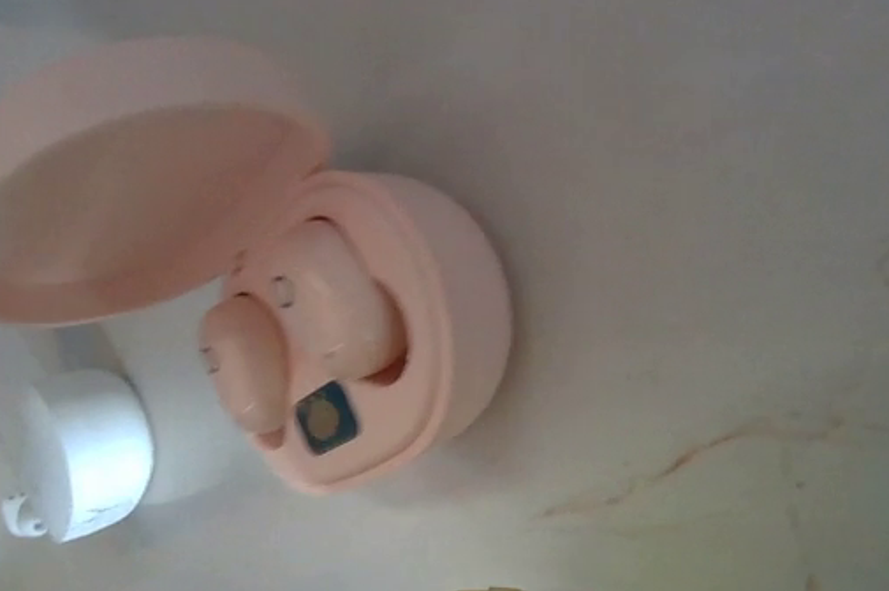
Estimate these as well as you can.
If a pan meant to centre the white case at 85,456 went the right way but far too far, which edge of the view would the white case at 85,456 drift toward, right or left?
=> right
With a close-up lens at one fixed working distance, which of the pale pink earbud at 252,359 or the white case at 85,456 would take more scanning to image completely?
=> the white case
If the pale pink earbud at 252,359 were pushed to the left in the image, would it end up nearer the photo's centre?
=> no
